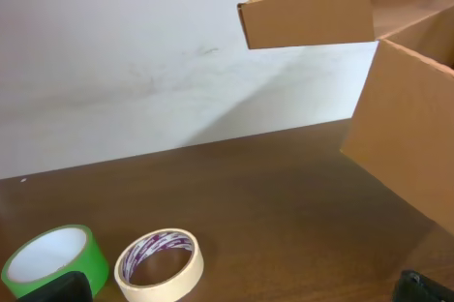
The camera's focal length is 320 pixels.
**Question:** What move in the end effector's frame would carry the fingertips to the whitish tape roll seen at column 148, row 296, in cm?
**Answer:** 9.2cm left / 16.3cm down / 14.6cm forward

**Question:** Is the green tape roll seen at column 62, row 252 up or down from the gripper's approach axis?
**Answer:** down

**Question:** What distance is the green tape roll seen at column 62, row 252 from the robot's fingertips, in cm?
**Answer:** about 34.3cm

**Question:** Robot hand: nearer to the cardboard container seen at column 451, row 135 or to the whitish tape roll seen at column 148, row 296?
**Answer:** the cardboard container

